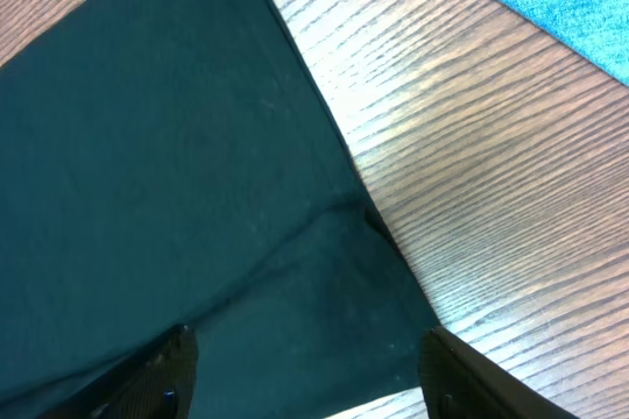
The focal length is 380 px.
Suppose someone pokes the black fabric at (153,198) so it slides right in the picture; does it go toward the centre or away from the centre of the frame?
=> toward the centre
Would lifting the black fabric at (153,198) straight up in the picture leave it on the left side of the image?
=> yes
